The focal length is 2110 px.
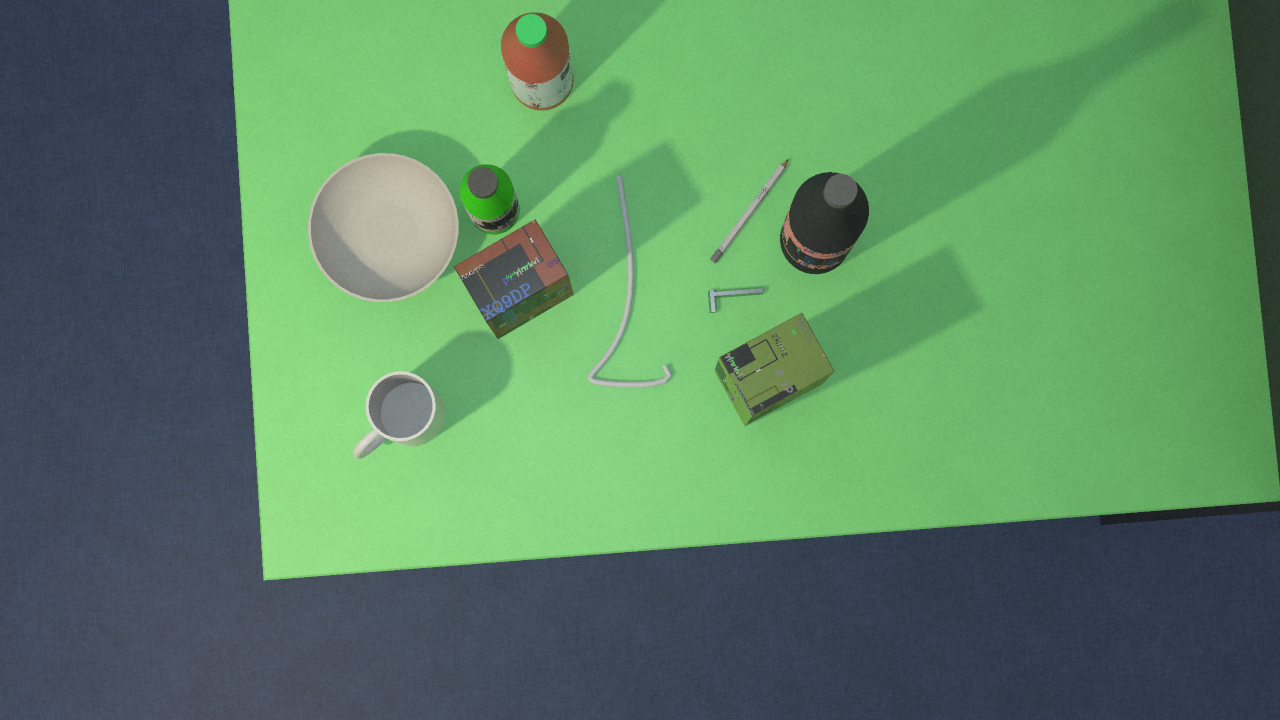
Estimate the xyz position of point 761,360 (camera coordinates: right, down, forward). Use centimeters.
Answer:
(12.0, 0.1, 209.1)

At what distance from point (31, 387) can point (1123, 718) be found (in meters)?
1.686

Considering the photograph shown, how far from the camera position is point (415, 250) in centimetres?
225.3

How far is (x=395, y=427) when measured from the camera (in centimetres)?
223.5

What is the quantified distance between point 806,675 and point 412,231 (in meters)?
1.145

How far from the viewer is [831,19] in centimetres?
228.0

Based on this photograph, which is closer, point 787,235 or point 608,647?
point 787,235

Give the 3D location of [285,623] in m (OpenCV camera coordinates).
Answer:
(-0.522, 0.388, 3.110)

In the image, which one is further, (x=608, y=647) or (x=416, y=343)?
(x=608, y=647)

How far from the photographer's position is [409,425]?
2.236 m

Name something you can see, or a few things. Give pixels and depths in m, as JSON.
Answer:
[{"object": "hex key", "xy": [730, 293], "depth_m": 2.245}, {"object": "pencil", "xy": [748, 212], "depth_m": 2.252}]

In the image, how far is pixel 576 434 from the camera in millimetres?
2238

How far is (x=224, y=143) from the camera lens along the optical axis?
125.12 inches

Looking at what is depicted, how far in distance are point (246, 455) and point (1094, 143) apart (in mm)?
1429

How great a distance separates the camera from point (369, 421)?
2136mm

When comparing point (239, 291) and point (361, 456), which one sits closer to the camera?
point (361, 456)

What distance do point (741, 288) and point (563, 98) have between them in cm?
27.8

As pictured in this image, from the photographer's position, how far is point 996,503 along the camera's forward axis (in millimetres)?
2230
